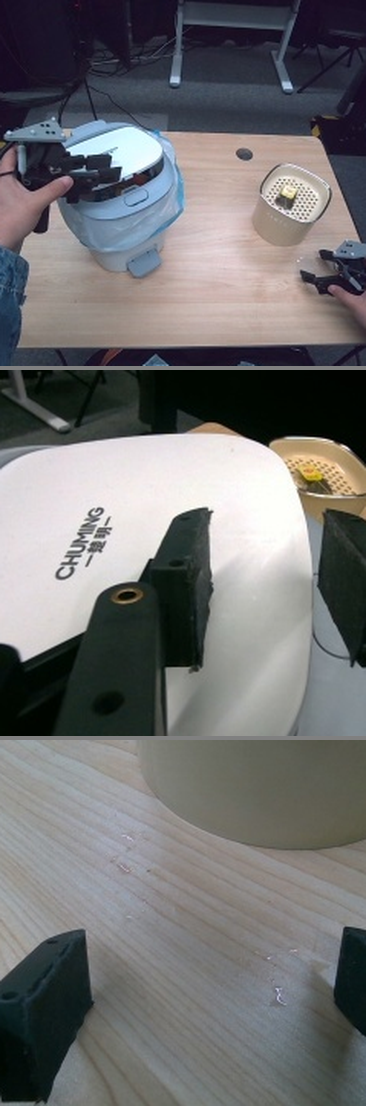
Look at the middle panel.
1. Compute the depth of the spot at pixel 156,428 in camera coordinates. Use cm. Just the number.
182.7
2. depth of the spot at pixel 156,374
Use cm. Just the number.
168.3
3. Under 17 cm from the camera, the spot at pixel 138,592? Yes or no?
yes
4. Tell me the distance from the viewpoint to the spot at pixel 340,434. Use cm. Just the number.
106.9
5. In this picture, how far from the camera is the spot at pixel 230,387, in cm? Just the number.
139.4
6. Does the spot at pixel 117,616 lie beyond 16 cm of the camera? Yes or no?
no
